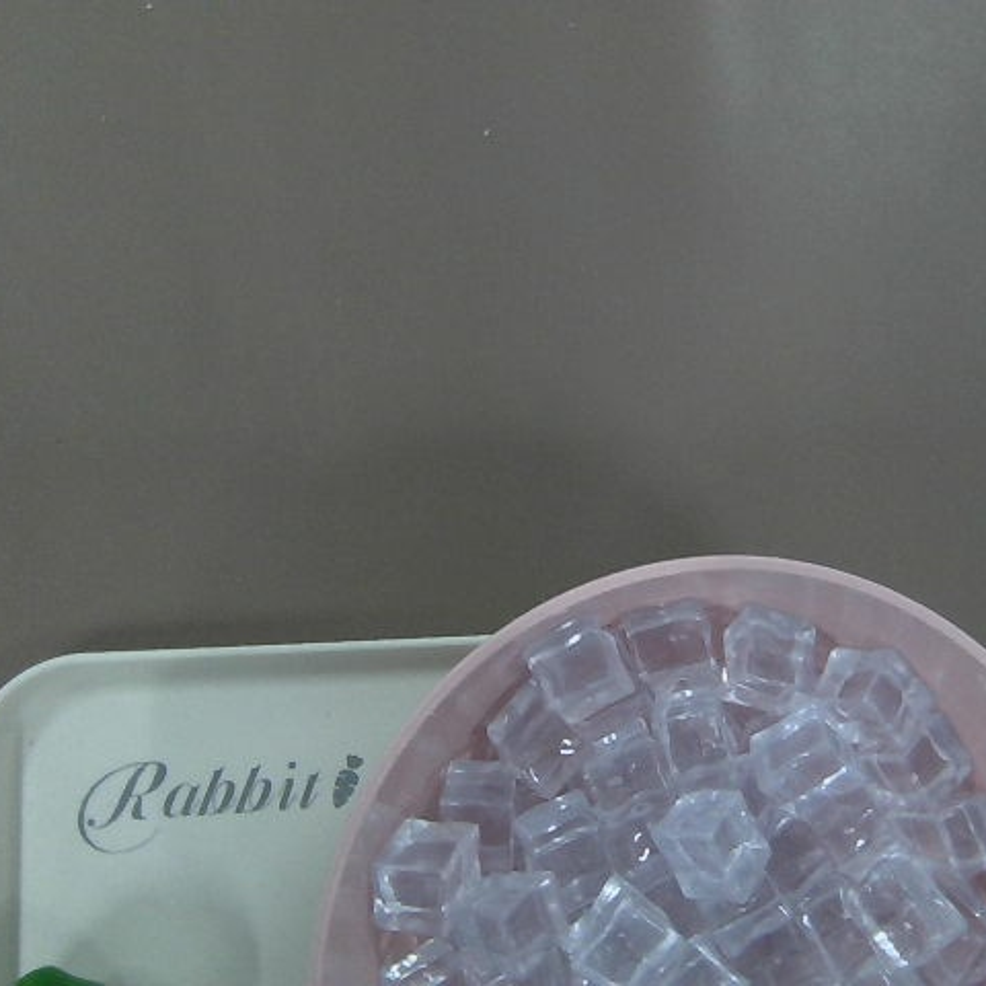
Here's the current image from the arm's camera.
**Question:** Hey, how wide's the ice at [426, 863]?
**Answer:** Approximately 2.7 centimetres

